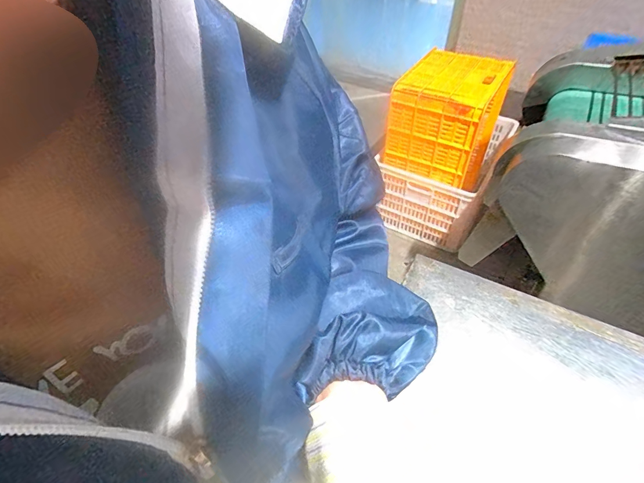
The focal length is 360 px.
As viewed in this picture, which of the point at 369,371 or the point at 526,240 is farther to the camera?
the point at 526,240

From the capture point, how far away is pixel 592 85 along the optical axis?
2.969 ft

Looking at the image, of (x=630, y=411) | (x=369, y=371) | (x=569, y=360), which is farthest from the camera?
(x=569, y=360)

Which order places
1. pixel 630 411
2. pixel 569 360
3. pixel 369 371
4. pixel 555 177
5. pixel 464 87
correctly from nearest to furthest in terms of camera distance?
pixel 369 371 → pixel 630 411 → pixel 569 360 → pixel 555 177 → pixel 464 87

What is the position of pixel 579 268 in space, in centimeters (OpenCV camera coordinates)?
(54.0, 5.7, 75.3)

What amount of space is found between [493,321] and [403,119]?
3.156 ft

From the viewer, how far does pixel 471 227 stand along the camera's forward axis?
133.5 cm

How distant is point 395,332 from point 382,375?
31mm

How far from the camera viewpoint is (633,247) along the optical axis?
2.266 feet

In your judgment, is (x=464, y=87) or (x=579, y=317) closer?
(x=579, y=317)

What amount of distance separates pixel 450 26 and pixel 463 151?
5.449 feet

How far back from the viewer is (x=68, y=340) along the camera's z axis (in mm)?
126

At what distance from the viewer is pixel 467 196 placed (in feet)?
4.142

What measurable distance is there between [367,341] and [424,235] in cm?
130.2

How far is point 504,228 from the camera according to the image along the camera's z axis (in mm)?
1213

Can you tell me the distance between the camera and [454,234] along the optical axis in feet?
4.562

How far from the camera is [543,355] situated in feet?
1.249

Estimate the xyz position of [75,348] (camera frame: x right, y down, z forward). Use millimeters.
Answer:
(-87, 38, 128)

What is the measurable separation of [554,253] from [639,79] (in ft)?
1.581

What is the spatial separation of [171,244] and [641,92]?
112.3 cm

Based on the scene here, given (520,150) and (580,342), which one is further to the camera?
(520,150)

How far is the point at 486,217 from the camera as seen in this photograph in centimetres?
125.1

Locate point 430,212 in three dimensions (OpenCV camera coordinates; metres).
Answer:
(0.422, -0.112, 1.406)
